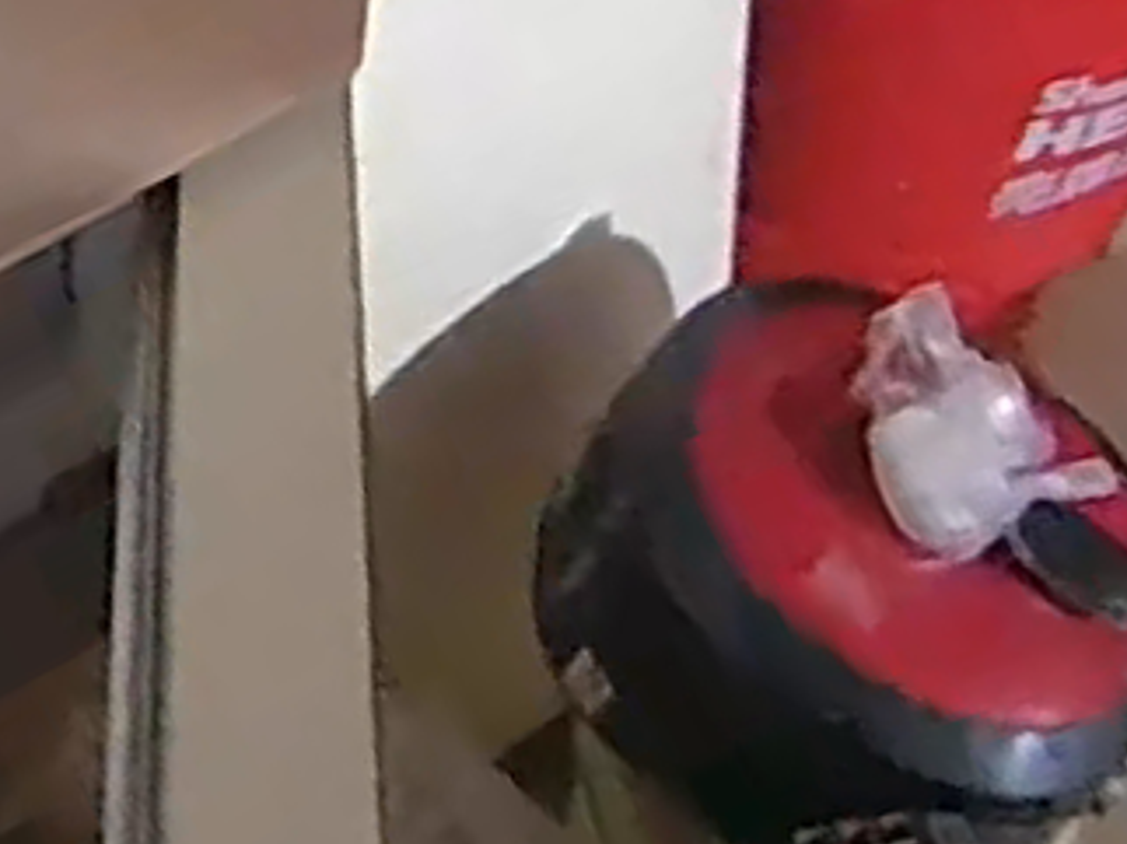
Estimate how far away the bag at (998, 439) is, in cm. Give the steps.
Endpoints: (884, 306), (1078, 506)
True size ≈ 15.4 cm
Size in pixels = √((1078 - 884)² + (506 - 306)²) = 279 px
Focal length ≈ 2120 px
Distance from the camera = focal length · true size / size in pixels = 2120 · 15.4 / 279 = 117.0 cm
